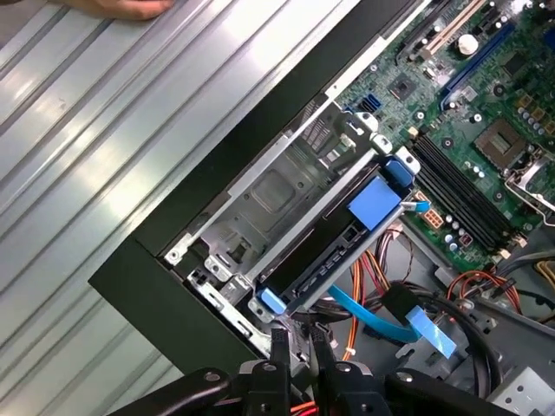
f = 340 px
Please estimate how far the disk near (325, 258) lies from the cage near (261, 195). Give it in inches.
Roughly 6.4 in
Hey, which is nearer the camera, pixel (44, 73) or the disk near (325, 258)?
The disk near (325, 258)
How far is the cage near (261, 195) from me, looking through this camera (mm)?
Roughly 356 mm
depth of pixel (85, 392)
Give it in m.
Roughly 0.359 m
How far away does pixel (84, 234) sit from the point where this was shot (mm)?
Roughly 358 mm
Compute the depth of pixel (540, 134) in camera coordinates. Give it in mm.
Roughly 345 mm
